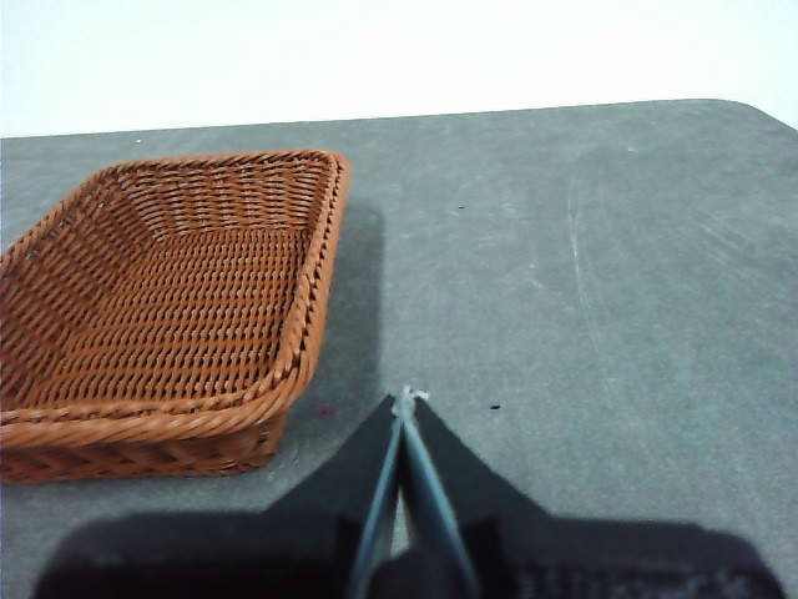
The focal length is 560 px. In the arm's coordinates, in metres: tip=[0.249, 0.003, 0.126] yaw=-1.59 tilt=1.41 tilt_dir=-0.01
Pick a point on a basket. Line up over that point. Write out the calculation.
Basket: pixel (176, 313)
Spot straight below the gripper: below the picture
Offset right in the picture ≈ -0.150 m
Offset up in the picture ≈ 0.200 m
Picture right, in the arm's axes = (cos(yaw), sin(yaw)) = (cos(-1.59), sin(-1.59)) = (-0.019, -1.000)
Picture up, in the arm's axes = (-sin(yaw), cos(yaw)) = (1.000, -0.019)
Move = offset right × picture right + offset up × picture up = -0.150 × (-0.019, -1.000) + 0.200 × (1.000, -0.019) = (0.203, 0.146) m
Target = tip + move = (0.249, 0.003) + (0.203, 0.146) = (0.452, 0.149) m
Distance to move = √(0.203² + 0.146²) = 0.250 m
Lined up before moving (within 0.02 m)? 0.250 ≥ 0.02, so no
